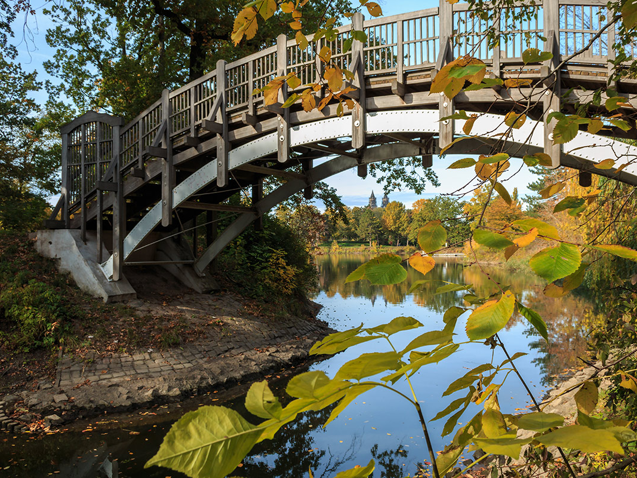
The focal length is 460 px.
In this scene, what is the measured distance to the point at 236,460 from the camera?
0.40 m

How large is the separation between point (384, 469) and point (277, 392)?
2298 mm

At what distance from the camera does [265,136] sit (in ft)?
25.7

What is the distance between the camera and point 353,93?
6597 mm

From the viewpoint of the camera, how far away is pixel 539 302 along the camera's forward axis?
53.1 feet

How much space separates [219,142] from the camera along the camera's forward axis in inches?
322

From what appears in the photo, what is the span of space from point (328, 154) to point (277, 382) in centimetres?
433

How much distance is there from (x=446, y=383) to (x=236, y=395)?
385 centimetres

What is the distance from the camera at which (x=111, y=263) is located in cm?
927

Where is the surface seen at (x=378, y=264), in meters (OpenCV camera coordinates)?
(0.09, 0.04, 0.66)

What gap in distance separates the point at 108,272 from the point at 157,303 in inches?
44.4

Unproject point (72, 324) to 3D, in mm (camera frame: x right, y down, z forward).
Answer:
(-4104, 1421, 7857)

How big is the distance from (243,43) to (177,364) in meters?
8.83

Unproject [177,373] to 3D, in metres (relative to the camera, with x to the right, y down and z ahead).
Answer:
(-2.22, 2.12, 7.39)

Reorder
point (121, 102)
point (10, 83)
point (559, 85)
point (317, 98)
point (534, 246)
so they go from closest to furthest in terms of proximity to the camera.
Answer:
point (559, 85) → point (317, 98) → point (121, 102) → point (10, 83) → point (534, 246)

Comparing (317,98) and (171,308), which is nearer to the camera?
(317,98)

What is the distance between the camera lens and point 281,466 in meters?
5.37

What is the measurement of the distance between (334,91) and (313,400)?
2.92 feet

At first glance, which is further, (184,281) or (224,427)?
(184,281)

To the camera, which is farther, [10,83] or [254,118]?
[10,83]

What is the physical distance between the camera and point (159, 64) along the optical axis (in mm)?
13230

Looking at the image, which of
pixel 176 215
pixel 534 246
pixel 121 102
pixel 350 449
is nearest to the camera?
pixel 350 449

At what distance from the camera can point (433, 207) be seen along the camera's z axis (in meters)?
54.5
